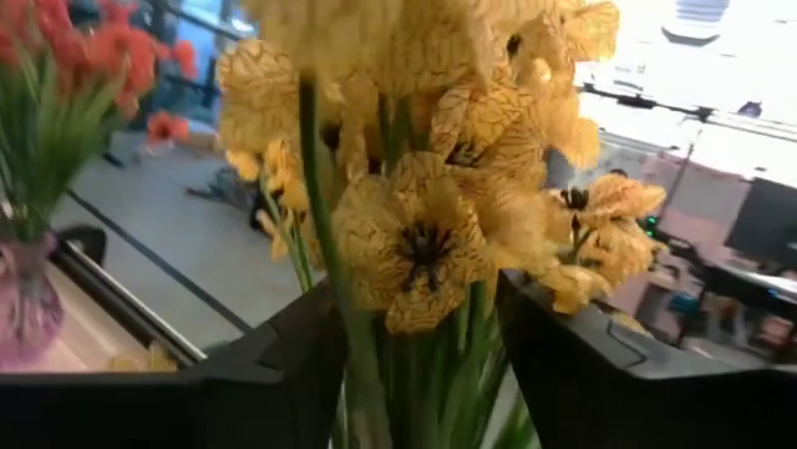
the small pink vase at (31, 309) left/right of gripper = Left
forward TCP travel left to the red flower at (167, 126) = 20.8 cm
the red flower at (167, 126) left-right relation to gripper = Left
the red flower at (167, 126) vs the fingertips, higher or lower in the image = Higher
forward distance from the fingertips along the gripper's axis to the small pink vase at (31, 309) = 19.0 cm
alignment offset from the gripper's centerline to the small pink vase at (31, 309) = 31.7 cm to the left; 13.3 cm down
